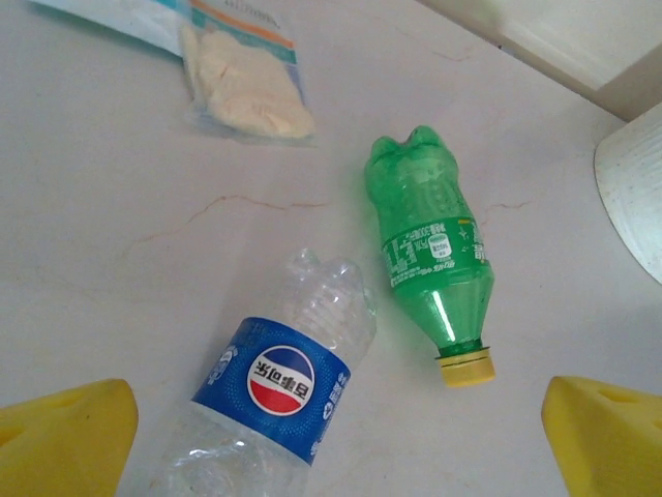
**Question:** What is the 3D position of the blue label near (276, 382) relative to the camera, given as x, y, z in centimeters with axes x right, y down, z forward?
**Answer:** (-2.1, 5.2, 15.7)

**Question:** position of the bottle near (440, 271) wrt camera, x right, y down, z forward, units centimeters?
**Answer:** (6.1, 1.3, 22.8)

